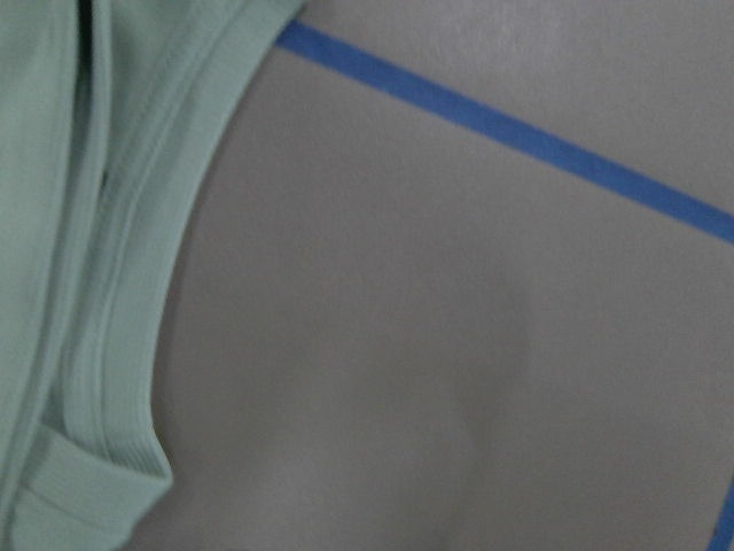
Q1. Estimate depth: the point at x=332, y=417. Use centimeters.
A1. 19.3

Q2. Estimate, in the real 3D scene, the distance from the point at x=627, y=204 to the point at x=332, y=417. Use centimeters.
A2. 14.0

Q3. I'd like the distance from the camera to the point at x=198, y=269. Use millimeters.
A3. 182

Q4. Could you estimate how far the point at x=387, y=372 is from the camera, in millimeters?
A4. 195

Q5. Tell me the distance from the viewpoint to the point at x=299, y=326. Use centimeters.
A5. 18.9

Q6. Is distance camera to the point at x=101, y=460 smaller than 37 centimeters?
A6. yes

